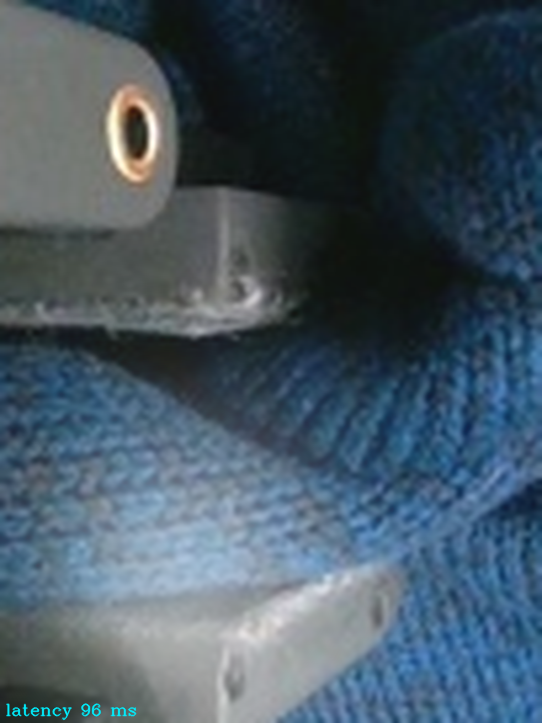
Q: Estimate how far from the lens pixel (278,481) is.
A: About 8.3 cm
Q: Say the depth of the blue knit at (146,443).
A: About 8.2 cm
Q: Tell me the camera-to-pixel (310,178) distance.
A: About 10.1 cm
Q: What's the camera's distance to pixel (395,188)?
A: About 8.7 cm
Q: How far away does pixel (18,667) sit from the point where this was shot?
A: About 8.4 cm
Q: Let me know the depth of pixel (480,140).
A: About 7.6 cm
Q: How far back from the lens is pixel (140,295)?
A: About 8.1 cm
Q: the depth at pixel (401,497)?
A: About 8.4 cm
